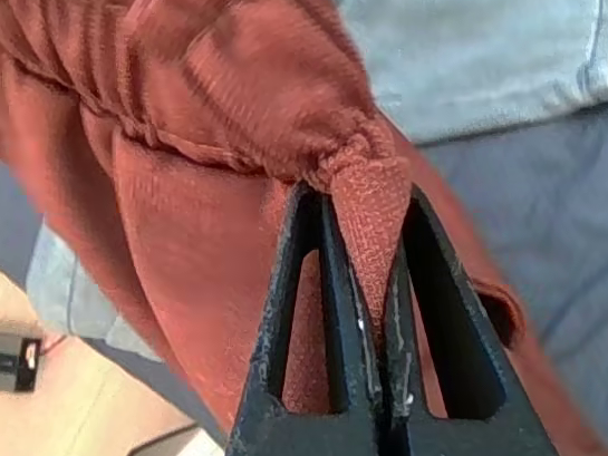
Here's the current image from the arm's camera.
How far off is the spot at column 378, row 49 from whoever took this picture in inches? 22.3 inches
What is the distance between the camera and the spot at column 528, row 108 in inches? 20.5 inches
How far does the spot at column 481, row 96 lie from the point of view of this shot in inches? 21.0 inches
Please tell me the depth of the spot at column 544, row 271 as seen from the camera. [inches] 19.7 inches
